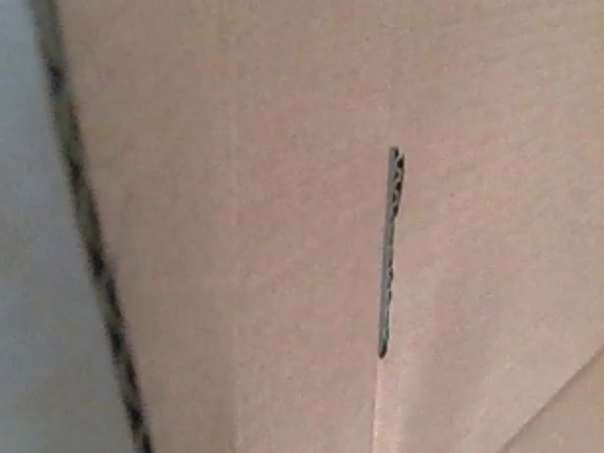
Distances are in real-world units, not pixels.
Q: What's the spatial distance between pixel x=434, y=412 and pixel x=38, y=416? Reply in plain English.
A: The segment joining pixel x=434, y=412 and pixel x=38, y=416 has a length of 9.6 cm.
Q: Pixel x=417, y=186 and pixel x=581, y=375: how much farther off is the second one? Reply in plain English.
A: With pixel x=417, y=186 set to zero depth, pixel x=581, y=375 sits at 10.0 cm.
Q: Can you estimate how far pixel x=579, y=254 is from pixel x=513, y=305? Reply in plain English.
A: Between pixel x=513, y=305 and pixel x=579, y=254, the distance is 4.6 cm.
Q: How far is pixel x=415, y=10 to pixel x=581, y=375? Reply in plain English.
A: The Euclidean distance from pixel x=415, y=10 to pixel x=581, y=375 measures 15.9 cm.
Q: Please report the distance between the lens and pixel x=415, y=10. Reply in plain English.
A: Along the camera's viewing axis, pixel x=415, y=10 is 15.1 cm out.
